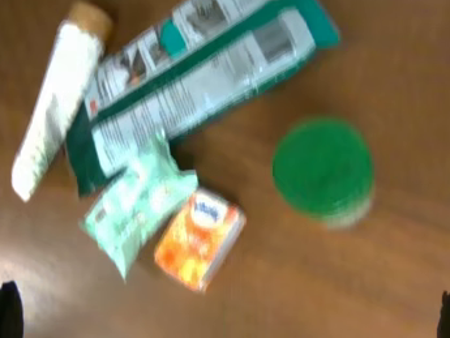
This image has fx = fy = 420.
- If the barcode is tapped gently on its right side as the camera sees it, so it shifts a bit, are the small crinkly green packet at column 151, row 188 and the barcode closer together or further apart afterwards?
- closer together
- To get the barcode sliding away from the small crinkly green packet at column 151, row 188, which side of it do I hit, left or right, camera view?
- left
